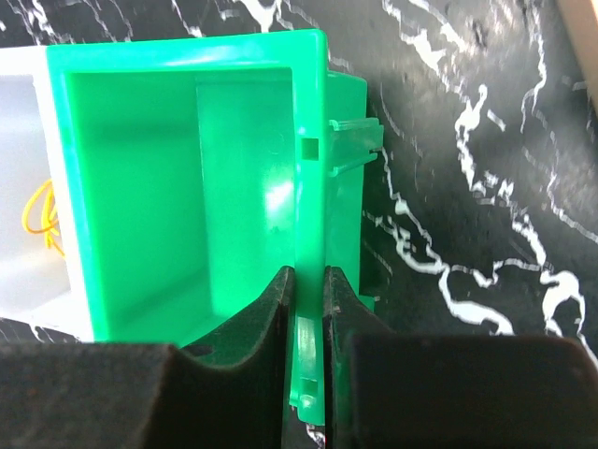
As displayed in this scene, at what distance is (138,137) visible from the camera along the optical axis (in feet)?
0.653

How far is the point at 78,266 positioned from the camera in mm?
195

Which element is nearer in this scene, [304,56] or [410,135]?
[304,56]

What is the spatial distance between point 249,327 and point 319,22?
0.573 ft

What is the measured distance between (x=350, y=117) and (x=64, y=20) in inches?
8.43

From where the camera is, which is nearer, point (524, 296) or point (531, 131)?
point (531, 131)

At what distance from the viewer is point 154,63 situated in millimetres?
143

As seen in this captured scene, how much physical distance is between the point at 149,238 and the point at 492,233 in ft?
0.579

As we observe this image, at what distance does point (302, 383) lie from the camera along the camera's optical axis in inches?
5.92

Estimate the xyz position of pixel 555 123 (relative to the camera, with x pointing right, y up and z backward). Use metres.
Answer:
(0.119, 0.047, -0.179)

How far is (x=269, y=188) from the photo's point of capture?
0.221 metres

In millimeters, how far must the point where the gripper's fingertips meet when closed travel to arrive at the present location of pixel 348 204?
50

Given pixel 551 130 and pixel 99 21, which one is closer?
pixel 551 130

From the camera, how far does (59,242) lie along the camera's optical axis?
0.299 metres

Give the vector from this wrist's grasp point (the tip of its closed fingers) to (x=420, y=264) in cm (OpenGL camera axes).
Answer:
(6.3, -0.3, -7.2)

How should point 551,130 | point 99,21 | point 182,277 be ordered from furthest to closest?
point 99,21 > point 182,277 > point 551,130

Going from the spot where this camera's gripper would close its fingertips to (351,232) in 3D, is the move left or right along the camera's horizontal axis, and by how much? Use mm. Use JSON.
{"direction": "right", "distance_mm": 21}

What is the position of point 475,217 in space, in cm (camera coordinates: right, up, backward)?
(9.1, 0.4, -20.3)

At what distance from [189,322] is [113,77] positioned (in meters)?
0.137

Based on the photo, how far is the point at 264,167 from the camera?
8.60 inches

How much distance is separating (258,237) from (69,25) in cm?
18.6

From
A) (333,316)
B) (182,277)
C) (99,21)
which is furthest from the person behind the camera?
(99,21)

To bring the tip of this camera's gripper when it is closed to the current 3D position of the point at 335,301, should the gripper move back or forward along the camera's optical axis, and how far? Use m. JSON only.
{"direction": "back", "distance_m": 0.043}

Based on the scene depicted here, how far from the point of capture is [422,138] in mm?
204

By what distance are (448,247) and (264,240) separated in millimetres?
101

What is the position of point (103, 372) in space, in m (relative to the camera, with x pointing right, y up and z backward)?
(-0.016, -0.012, -0.034)

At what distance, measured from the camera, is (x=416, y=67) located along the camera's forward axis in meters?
0.196
